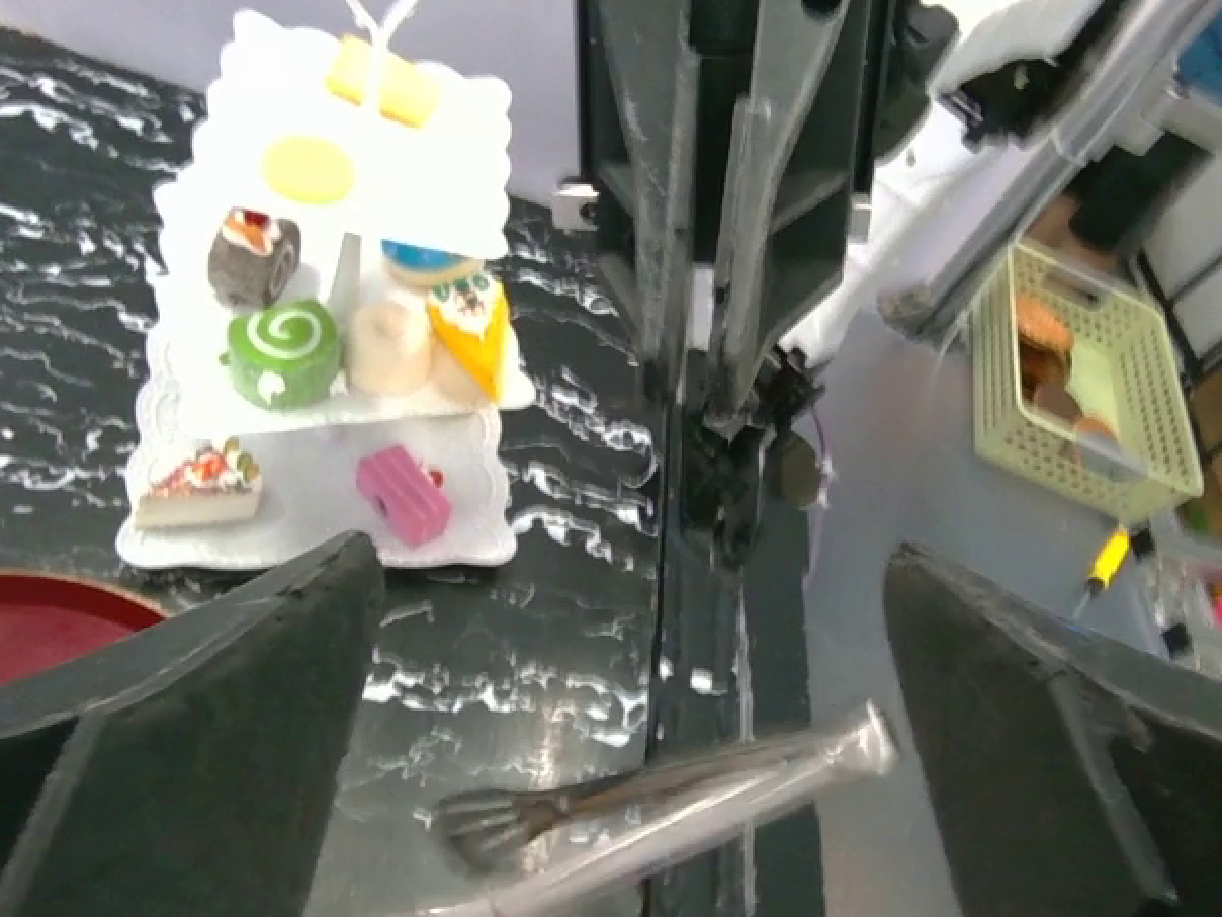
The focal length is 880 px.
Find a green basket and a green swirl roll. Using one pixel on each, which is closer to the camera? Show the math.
Green basket: at (1131, 476), depth ≈ 84.7 cm
Green swirl roll: at (284, 341), depth ≈ 47.1 cm
Compare the depths: 47.1 < 84.7
Closer to the camera: green swirl roll
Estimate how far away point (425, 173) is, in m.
0.449
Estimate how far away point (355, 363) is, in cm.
50.1
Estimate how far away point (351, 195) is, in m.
0.423
